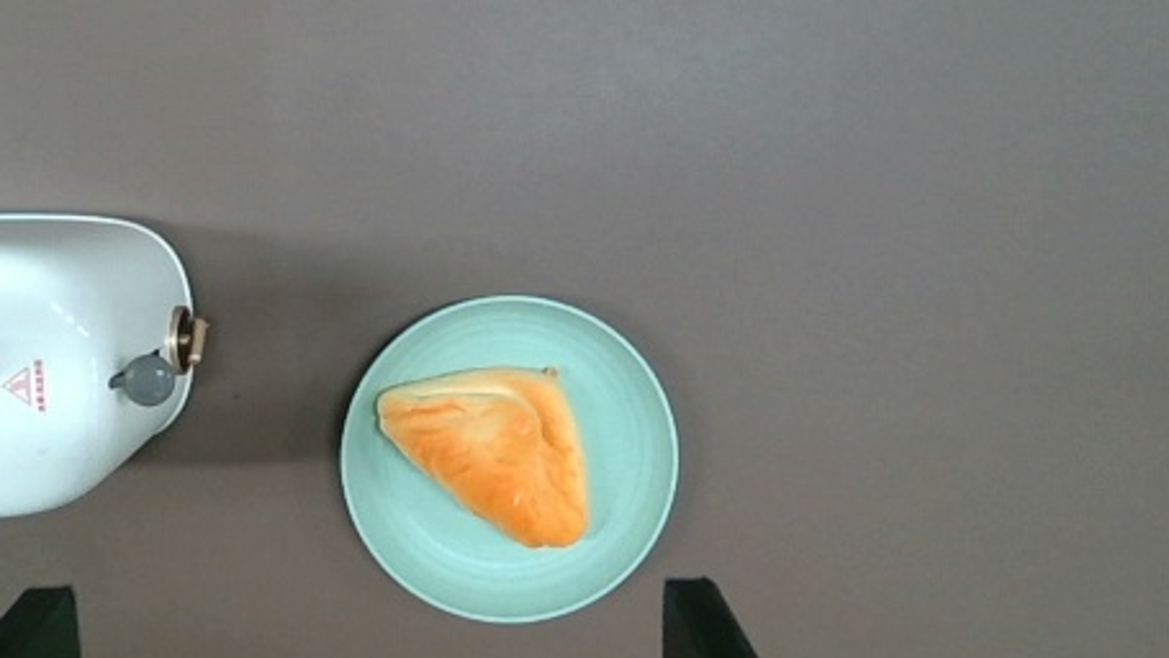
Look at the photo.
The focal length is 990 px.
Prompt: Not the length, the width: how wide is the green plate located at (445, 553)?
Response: 20.3 centimetres

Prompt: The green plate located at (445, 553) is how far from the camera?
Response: 61.4 centimetres

